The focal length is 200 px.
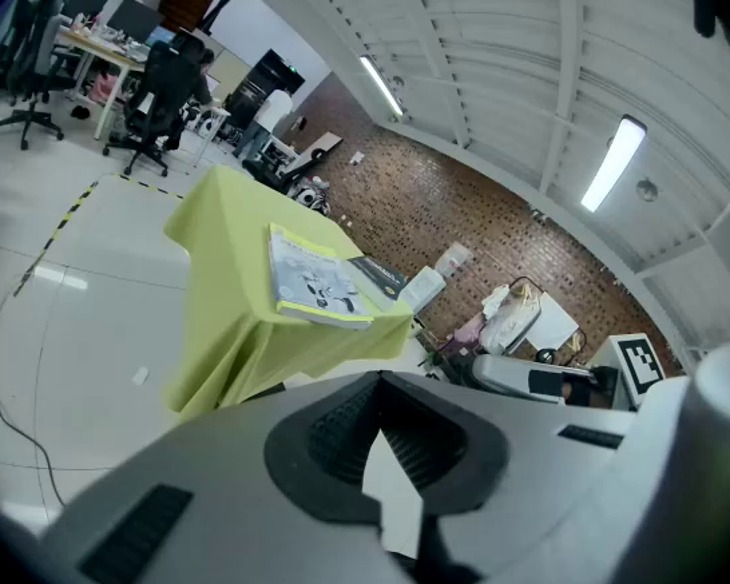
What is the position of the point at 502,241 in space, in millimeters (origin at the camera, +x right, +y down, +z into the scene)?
(1859, -668, 2348)

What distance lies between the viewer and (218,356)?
266mm

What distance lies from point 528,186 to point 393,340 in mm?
3130

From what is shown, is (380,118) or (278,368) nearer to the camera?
(278,368)

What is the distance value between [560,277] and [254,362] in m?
3.09

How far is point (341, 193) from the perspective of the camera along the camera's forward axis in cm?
395.9

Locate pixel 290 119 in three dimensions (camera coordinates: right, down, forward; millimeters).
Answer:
(-2150, -4762, 4344)

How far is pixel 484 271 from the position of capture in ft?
8.00

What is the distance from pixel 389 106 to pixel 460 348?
4.68m

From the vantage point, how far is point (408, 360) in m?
2.16

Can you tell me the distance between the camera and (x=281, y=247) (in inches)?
15.36

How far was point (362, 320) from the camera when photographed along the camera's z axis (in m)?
0.40

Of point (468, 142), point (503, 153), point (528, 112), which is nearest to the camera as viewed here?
point (528, 112)

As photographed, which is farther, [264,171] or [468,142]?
[468,142]

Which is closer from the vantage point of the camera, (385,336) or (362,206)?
(385,336)

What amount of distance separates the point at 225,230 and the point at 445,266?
2.56 metres

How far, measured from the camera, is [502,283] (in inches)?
90.75

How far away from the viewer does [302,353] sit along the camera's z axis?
43.1 centimetres

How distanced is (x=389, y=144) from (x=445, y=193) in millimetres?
1809

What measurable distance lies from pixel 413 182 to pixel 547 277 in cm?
256.0

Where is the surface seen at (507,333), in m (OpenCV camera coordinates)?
(1.388, 0.431, 1.718)

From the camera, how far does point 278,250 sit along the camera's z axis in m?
0.38

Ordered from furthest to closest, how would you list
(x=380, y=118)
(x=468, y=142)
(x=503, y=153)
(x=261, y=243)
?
(x=380, y=118), (x=468, y=142), (x=503, y=153), (x=261, y=243)
